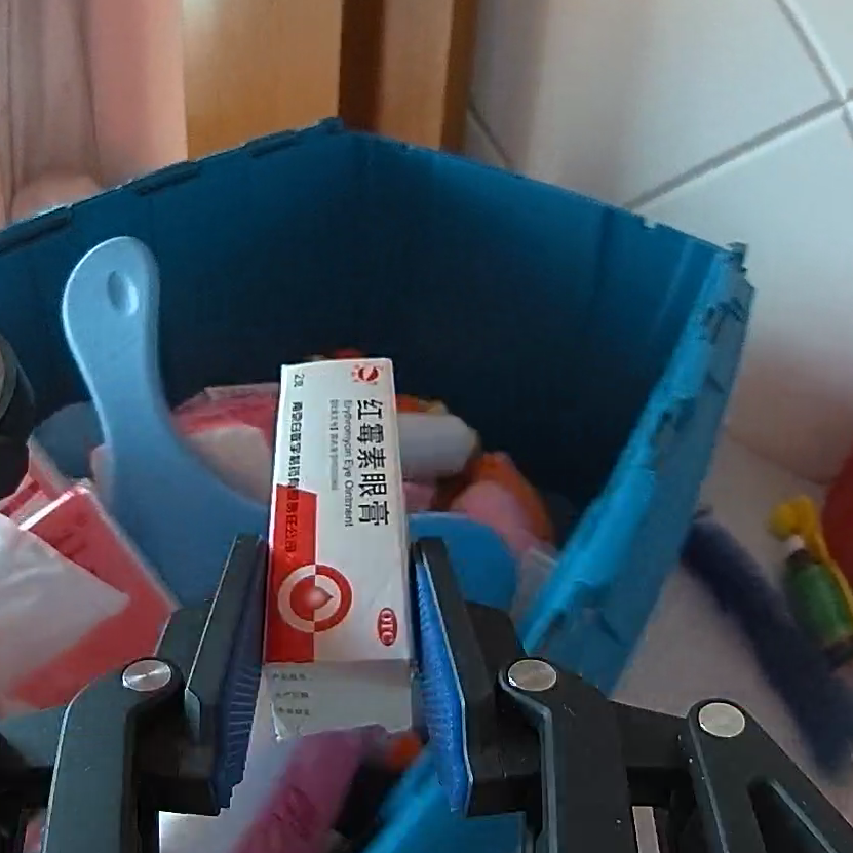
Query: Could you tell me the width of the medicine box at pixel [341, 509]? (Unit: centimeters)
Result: Probably around 2.5 cm.
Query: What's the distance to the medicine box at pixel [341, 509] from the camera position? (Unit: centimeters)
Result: Estimated at 11.7 cm.
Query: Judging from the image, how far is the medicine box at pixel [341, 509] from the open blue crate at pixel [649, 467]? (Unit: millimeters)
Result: Around 149 mm.
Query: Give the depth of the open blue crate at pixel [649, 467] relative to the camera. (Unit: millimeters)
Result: It's roughly 214 mm from the lens.
